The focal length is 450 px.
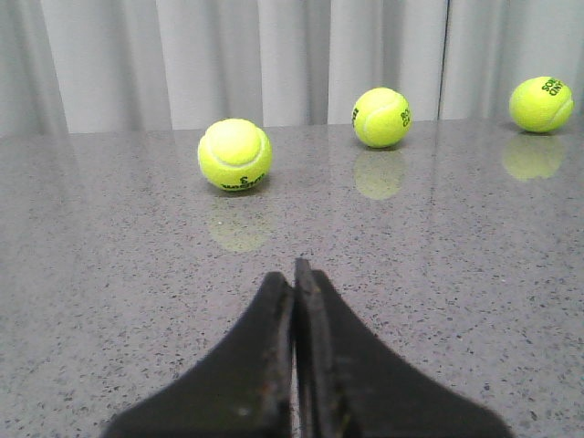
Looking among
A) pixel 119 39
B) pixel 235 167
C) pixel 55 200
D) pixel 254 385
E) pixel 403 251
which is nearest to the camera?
pixel 254 385

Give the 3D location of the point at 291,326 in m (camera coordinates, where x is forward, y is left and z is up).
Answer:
(0.103, 0.000, -0.029)

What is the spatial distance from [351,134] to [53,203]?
0.359 m

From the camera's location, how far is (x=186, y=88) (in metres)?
0.645

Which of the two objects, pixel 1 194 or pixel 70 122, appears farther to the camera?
pixel 70 122

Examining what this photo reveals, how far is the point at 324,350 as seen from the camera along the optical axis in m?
0.079

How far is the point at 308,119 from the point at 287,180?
0.250 metres

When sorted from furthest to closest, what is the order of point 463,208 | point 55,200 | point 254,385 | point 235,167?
point 55,200, point 235,167, point 463,208, point 254,385

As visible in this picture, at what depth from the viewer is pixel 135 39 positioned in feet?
2.076

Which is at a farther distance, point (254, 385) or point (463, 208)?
point (463, 208)

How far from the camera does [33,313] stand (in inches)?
10.42

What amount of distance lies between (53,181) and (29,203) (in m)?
0.061

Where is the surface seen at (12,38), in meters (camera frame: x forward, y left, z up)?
(0.630, 0.392, 0.224)

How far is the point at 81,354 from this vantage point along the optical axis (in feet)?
0.751

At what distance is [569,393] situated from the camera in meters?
0.189

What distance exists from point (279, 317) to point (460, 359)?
152 millimetres

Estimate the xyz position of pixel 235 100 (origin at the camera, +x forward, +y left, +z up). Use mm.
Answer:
(670, 85, 147)

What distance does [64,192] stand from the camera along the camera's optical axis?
0.450 meters

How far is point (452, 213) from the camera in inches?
14.00

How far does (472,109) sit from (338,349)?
64.1 cm

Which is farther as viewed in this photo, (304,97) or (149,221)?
(304,97)

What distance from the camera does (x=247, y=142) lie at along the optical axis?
0.404 m

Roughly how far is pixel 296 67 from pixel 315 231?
14.34 inches
